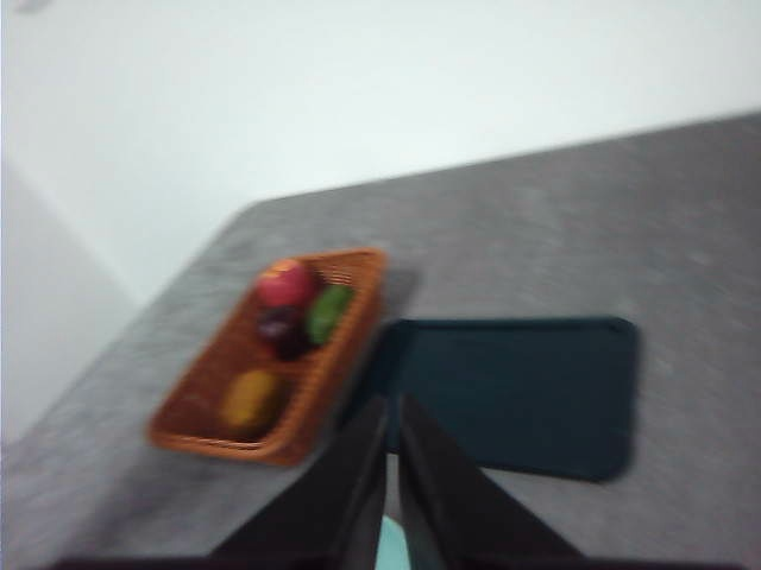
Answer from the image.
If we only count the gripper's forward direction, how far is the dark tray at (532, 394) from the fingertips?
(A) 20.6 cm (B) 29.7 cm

(B)

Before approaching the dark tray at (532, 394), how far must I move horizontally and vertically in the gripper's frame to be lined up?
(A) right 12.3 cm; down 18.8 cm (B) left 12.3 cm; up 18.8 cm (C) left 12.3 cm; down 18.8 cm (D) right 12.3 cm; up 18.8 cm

(A)

